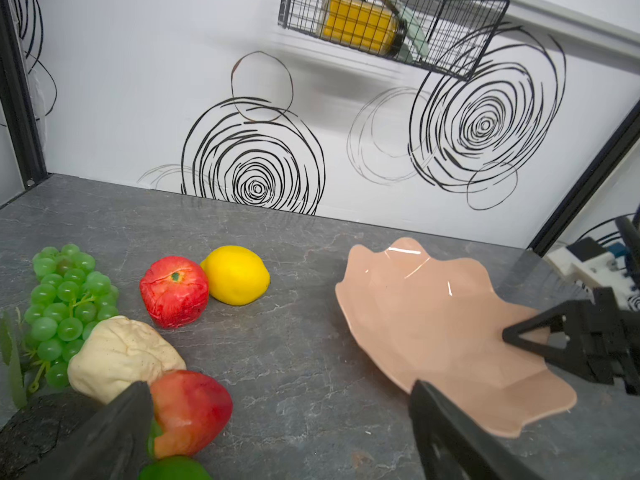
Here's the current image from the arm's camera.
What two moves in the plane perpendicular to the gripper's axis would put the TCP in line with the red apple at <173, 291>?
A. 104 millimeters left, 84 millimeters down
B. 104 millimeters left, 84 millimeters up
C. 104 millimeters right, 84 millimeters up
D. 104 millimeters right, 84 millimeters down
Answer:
A
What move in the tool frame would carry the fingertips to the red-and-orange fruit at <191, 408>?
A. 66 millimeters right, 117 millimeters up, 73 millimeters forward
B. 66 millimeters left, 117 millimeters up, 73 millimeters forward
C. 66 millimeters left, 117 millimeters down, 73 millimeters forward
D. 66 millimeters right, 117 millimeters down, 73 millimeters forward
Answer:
C
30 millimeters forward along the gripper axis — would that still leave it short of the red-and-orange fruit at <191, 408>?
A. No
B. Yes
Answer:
B
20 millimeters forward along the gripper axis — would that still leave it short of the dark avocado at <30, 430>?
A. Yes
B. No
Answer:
A
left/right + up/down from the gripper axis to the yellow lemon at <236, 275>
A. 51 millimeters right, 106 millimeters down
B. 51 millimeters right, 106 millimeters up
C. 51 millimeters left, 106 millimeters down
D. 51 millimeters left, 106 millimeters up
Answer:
C
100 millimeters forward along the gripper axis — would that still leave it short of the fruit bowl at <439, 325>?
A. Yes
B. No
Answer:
A
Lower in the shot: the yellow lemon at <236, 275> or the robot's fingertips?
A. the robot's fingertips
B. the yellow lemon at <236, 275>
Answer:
A
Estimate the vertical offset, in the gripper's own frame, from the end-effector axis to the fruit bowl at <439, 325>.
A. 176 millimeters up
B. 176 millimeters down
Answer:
B
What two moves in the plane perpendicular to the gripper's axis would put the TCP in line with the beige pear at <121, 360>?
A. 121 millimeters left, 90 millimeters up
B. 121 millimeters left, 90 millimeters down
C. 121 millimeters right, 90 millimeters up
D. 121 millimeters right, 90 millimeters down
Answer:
B
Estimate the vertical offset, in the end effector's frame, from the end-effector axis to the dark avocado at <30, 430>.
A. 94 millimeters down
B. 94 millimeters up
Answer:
A
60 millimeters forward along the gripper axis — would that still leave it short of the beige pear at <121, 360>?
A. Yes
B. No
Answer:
A
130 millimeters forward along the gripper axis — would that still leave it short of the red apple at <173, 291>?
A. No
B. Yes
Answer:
B
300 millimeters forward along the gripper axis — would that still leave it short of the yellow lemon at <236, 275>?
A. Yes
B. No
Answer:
B
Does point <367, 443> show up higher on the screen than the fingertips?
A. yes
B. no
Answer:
B
